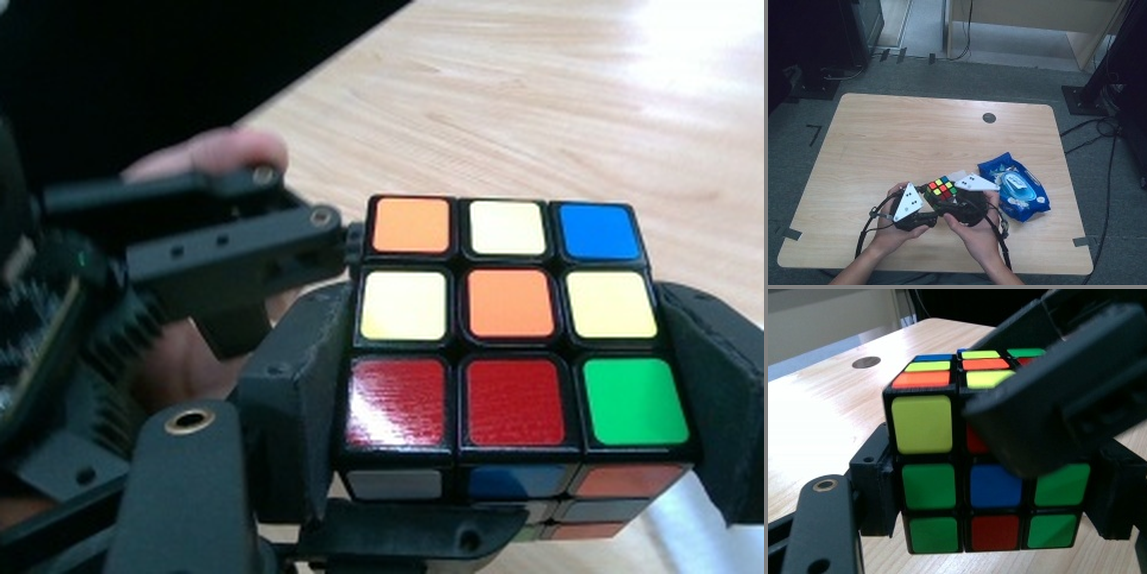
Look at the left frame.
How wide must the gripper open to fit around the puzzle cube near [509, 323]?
2.1 in
